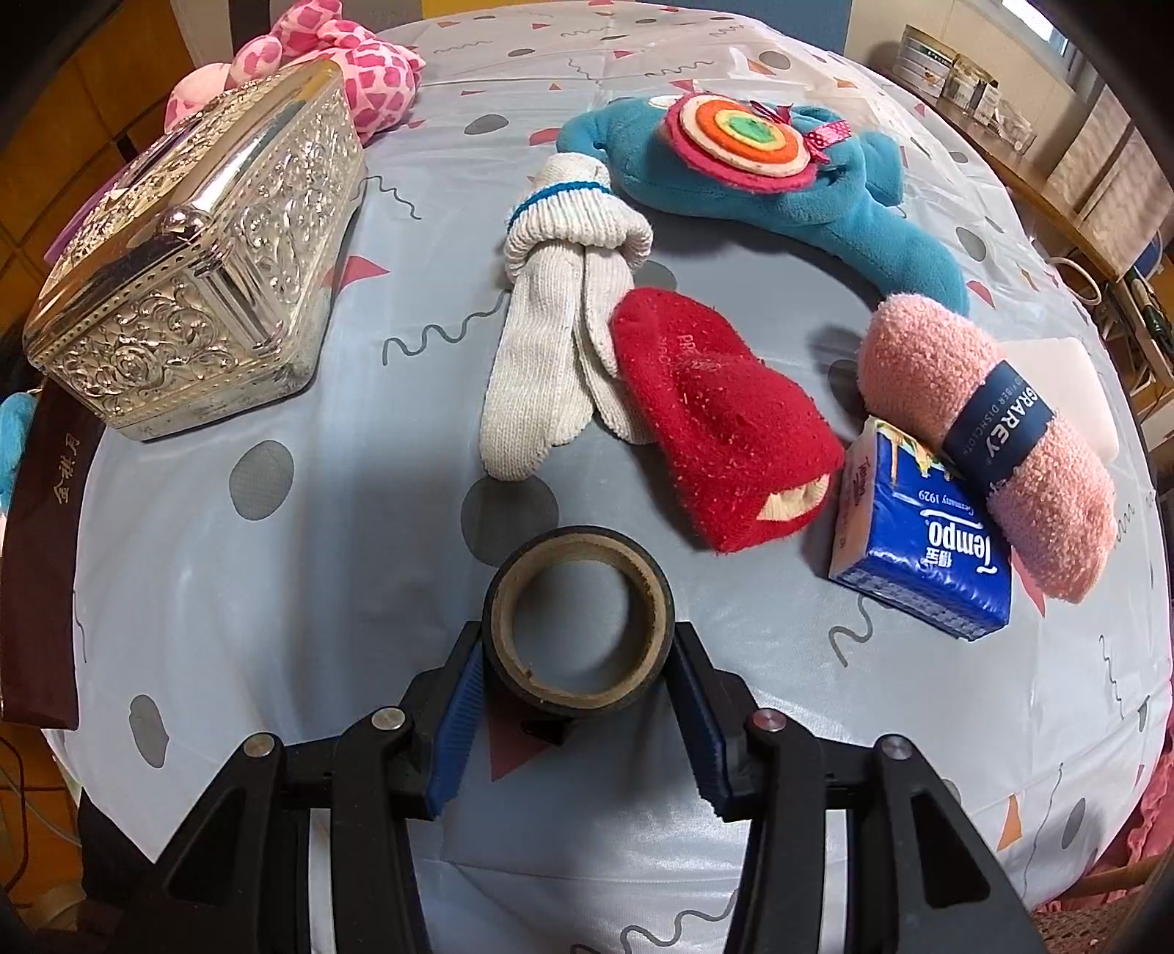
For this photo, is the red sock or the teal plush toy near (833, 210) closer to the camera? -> the red sock
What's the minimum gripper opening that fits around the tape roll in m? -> 0.049 metres
